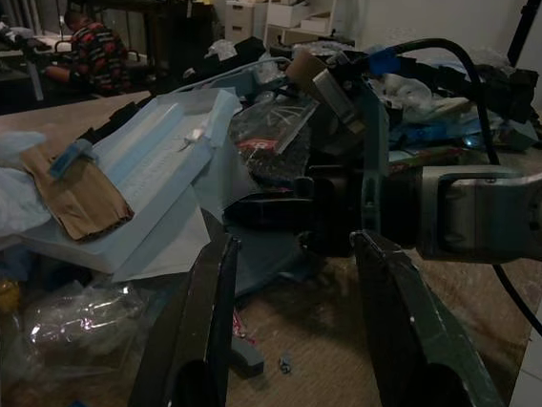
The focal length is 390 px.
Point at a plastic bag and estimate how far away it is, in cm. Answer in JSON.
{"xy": [79, 329], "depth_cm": 21.9}
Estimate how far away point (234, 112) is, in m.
0.343
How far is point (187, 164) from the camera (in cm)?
28.3
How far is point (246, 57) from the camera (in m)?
0.453
